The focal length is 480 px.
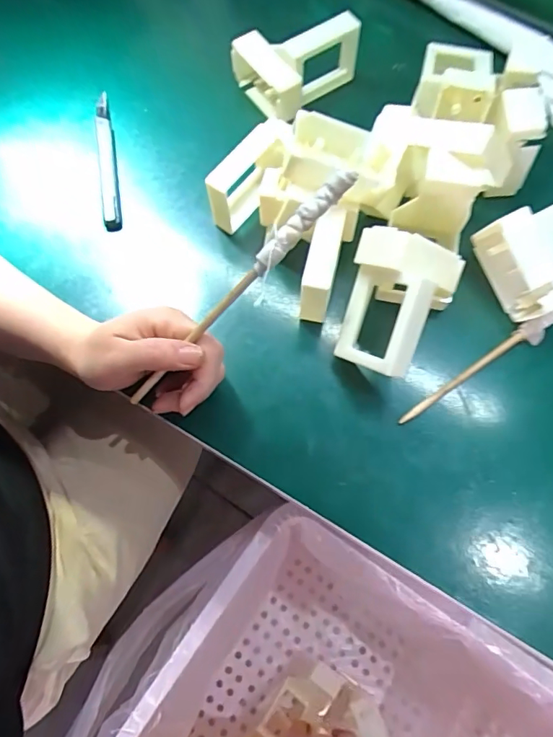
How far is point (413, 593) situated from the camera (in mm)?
453

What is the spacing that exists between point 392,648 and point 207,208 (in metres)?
0.65

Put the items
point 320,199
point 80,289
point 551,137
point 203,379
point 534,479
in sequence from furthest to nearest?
point 551,137
point 80,289
point 534,479
point 203,379
point 320,199

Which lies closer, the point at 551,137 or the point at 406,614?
the point at 551,137

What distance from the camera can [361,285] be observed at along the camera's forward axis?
13.90 inches

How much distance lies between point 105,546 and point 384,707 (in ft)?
1.59

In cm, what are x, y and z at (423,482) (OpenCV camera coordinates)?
(10.7, 8.3, 35.3)

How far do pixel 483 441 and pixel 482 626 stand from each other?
20.1 cm

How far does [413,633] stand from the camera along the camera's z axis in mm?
688

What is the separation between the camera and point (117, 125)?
1.531 feet

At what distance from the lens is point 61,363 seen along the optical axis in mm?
345

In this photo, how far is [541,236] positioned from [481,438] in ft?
0.52

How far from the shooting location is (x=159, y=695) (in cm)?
43.2

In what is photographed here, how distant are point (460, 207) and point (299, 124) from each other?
13.5 centimetres

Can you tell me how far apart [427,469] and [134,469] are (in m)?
0.28

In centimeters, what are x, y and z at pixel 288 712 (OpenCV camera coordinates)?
(1.6, 47.6, 67.0)

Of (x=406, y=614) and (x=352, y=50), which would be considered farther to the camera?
(x=406, y=614)

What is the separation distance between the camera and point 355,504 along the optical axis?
34.6 cm

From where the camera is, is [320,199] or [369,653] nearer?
[320,199]

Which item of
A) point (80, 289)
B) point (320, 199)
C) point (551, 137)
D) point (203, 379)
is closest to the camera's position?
point (320, 199)

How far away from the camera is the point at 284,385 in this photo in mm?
375

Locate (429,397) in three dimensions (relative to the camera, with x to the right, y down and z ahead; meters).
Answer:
(0.115, 0.022, 0.364)

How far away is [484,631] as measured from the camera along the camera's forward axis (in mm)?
440
